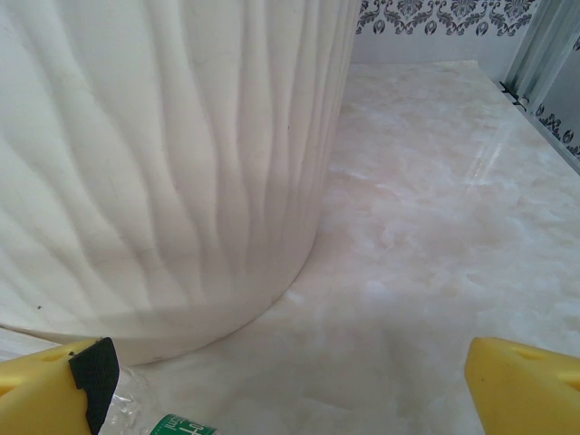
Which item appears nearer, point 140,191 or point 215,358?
point 140,191

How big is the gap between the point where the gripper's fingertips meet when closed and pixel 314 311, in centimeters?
10.8

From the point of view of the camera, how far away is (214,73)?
79 millimetres

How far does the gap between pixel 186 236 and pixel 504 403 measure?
94mm

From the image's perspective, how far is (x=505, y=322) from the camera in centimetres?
19.6

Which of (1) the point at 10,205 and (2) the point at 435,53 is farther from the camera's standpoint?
(2) the point at 435,53

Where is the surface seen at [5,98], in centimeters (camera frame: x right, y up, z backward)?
(-5.3, 2.3, -6.5)

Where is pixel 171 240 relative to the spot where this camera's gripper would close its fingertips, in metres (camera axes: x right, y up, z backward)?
(-0.037, 0.029, -0.016)

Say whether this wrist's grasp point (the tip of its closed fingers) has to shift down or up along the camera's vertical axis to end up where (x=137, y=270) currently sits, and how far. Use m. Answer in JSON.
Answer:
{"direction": "up", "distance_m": 0.020}

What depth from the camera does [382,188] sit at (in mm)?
272

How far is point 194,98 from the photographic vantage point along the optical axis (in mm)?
80

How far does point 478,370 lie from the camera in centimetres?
8.9

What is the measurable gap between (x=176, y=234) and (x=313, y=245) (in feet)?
0.439

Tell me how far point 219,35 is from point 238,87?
0.013m

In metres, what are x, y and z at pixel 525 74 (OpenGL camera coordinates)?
(0.282, 0.176, -0.423)

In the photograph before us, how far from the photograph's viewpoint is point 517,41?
1.367 feet

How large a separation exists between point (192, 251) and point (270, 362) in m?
0.090

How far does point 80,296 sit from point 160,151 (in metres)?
0.066

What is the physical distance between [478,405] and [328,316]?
0.112 meters

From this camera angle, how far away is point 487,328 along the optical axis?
0.634ft

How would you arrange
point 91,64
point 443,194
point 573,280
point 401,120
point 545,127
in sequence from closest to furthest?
1. point 91,64
2. point 573,280
3. point 443,194
4. point 401,120
5. point 545,127

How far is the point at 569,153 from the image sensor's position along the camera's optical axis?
1.195 ft

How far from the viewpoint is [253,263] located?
146 mm

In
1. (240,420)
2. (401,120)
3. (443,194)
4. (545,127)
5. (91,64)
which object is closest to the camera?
(91,64)

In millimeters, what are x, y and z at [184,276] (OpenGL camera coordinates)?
(-37, -20, -126)

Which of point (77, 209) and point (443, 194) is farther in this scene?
point (443, 194)

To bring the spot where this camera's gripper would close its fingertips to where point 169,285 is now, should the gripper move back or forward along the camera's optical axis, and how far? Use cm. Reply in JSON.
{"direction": "forward", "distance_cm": 3.2}
